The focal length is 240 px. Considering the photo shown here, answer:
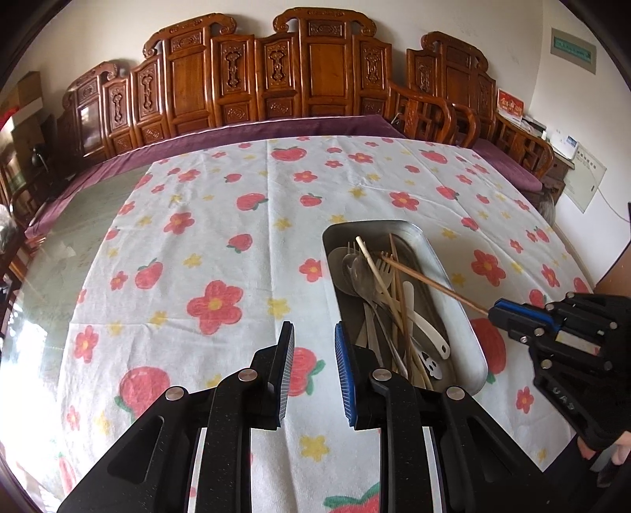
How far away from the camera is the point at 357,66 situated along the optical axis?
906mm

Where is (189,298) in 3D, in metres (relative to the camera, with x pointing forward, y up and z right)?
(0.265, -0.037, -0.152)

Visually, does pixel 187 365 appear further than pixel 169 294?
No

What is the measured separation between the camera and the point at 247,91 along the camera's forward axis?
3.053ft

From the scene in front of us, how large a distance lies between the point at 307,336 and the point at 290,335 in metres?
0.136

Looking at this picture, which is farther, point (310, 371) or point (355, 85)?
point (355, 85)

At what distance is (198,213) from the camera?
36.8cm

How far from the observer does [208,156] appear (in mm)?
514

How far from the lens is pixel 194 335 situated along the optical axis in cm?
23.6

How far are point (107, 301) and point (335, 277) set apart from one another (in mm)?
323

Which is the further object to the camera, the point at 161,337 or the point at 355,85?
the point at 355,85

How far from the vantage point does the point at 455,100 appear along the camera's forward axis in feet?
3.354

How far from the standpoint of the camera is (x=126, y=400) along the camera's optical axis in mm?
176

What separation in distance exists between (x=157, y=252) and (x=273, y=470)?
1.068 ft

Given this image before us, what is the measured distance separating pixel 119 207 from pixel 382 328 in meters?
0.564

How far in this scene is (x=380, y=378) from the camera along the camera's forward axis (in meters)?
0.078

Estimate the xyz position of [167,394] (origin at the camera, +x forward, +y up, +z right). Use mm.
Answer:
(64, -43, -51)

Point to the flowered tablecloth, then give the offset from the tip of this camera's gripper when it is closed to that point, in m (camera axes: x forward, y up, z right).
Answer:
(213, 253), offset (0.181, 0.056, -0.139)

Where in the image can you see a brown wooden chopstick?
(430, 282)

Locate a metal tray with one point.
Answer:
[440, 259]
